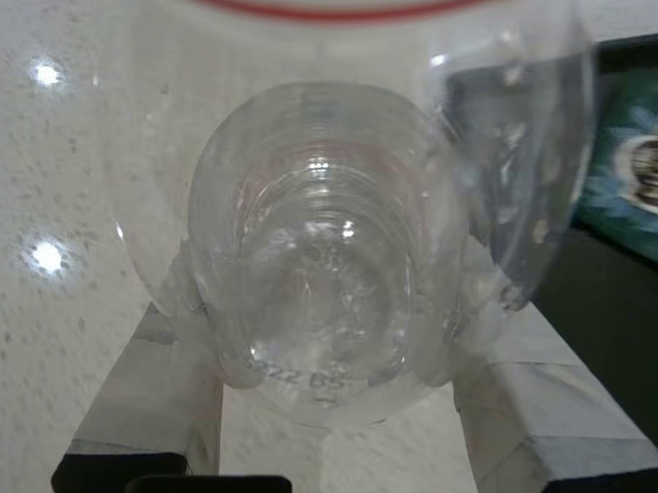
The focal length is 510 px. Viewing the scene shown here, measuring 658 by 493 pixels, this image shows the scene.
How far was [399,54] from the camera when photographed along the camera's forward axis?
0.269 meters

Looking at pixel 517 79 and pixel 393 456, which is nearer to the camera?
pixel 393 456

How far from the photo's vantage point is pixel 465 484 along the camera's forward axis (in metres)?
0.211

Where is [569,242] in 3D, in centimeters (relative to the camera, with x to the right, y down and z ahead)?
(10.7, -0.2, 23.7)

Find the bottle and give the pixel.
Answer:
[326,243]

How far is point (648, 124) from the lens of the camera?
0.246m

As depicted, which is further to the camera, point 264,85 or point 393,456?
point 264,85

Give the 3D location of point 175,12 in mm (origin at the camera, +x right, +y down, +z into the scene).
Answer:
(-85, -130, 275)

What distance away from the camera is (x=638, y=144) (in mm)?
243

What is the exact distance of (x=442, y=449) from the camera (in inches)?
8.41

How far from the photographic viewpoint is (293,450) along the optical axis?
21.1cm

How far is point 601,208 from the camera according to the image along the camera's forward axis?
0.236 m

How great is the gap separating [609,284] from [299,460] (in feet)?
0.507

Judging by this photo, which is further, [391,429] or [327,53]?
[327,53]

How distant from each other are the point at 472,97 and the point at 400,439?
0.554 feet

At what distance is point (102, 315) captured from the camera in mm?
224

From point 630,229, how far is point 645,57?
0.089 metres

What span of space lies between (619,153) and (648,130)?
0.059ft
